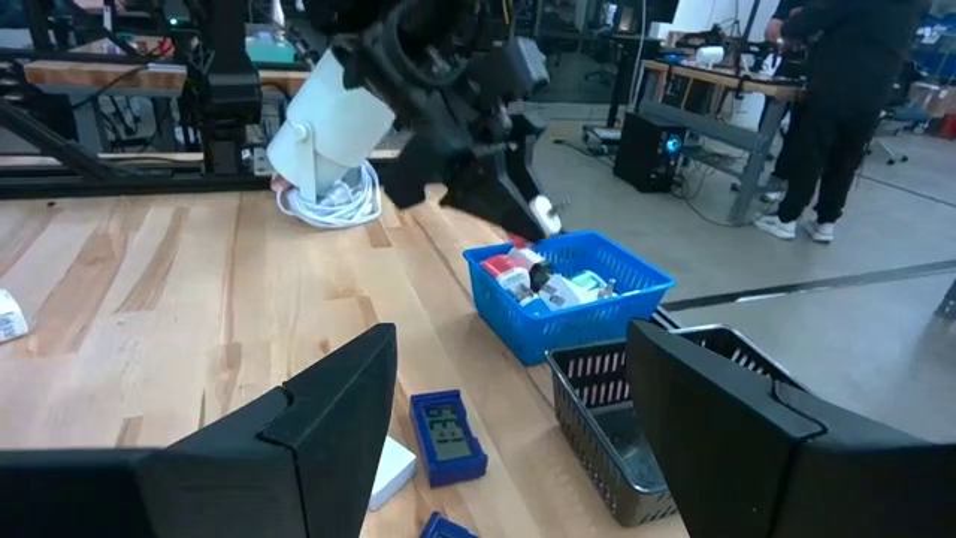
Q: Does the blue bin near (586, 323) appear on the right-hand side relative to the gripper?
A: Yep.
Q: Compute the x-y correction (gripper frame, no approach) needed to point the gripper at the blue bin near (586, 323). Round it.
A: Right 7 cm / down 12 cm.
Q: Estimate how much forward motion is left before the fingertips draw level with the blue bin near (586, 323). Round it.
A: 25 cm.
